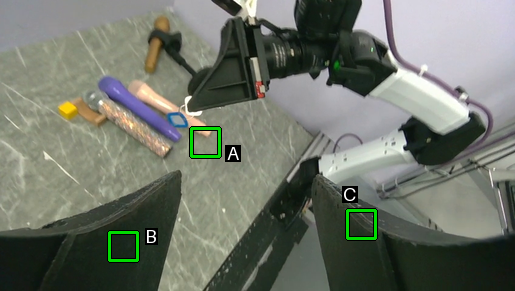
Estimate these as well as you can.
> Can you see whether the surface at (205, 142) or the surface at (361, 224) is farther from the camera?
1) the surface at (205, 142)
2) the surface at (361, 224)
1)
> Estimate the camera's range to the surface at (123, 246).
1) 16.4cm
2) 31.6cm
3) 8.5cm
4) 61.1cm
3)
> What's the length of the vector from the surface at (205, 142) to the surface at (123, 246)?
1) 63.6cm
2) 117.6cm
1)
